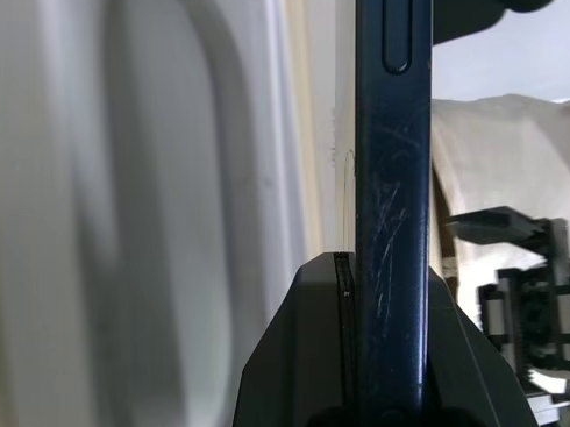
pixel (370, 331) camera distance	2.3 in.
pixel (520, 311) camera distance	8.7 in.
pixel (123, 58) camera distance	4.6 in.
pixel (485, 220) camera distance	8.2 in.
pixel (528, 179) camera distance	22.5 in.
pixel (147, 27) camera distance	4.8 in.
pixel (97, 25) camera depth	4.2 in.
